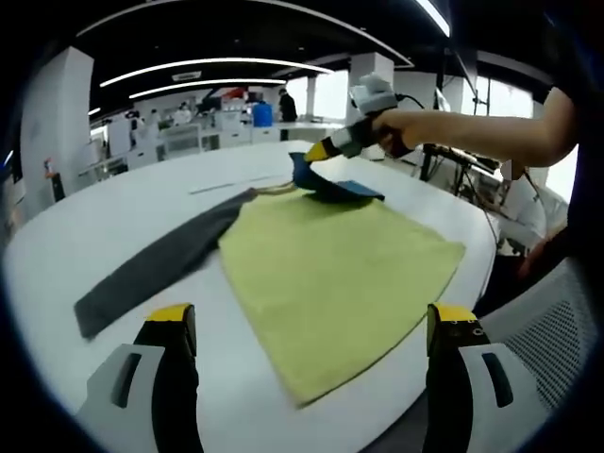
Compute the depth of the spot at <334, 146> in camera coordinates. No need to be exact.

1 foot

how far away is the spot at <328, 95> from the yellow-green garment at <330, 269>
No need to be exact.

20 feet

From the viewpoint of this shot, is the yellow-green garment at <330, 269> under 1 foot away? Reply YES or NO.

YES

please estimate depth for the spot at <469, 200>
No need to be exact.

5 feet

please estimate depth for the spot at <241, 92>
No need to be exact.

17 feet

